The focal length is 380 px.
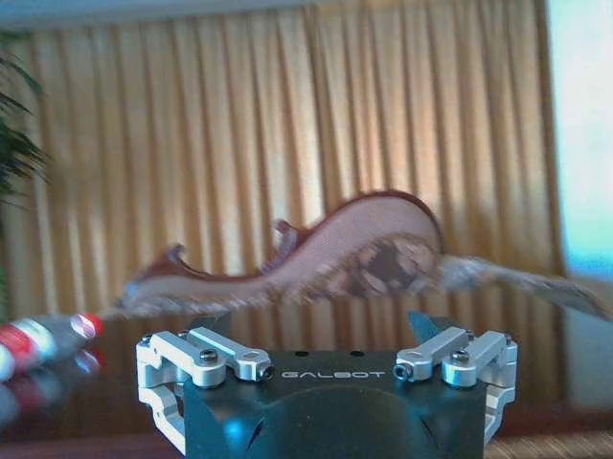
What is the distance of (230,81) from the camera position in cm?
243.4

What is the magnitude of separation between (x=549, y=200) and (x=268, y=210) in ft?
5.99

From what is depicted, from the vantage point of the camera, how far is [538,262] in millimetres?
2449

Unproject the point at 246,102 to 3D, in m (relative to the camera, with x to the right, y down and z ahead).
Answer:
(-0.363, -0.841, 2.435)

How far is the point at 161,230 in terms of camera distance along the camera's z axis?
8.109ft

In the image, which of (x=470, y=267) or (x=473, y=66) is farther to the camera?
(x=473, y=66)

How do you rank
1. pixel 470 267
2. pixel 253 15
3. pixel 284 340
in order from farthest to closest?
pixel 253 15
pixel 470 267
pixel 284 340

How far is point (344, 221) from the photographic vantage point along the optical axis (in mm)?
1898

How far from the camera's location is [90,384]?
0.42 m

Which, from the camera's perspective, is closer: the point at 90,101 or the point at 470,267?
the point at 470,267

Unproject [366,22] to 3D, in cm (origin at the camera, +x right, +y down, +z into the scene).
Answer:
(41.9, -137.7, 244.6)

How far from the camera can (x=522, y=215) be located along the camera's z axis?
2456 millimetres

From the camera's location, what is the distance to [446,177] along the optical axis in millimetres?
2459

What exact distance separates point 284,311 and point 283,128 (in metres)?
1.95

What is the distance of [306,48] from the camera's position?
2418 millimetres

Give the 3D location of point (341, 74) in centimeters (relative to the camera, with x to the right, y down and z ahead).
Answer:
(25.5, -103.5, 244.9)

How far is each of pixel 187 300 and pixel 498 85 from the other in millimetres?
2333

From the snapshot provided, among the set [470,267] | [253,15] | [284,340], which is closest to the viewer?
[284,340]

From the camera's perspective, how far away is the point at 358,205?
191.5 centimetres

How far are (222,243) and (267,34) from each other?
1.39m

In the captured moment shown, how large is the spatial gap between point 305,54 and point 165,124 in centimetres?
102.1

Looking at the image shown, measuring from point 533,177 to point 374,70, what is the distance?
1252 millimetres

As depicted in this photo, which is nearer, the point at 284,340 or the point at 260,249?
the point at 284,340
